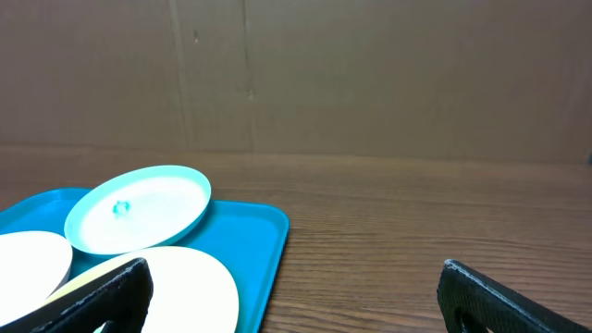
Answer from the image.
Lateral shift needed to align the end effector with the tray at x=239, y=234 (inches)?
left by 2.9 inches
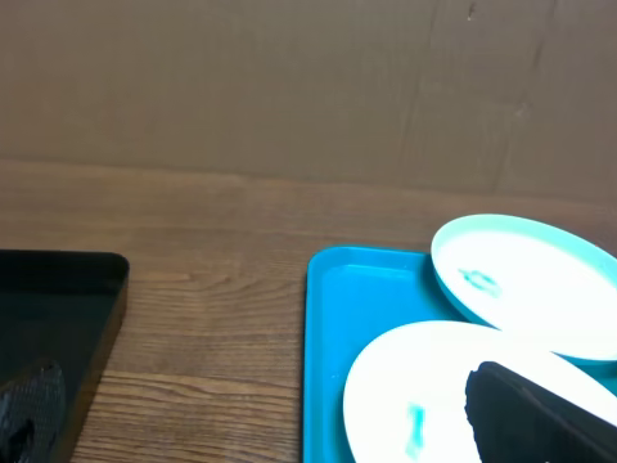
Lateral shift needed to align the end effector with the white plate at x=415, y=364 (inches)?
right by 4.4 inches
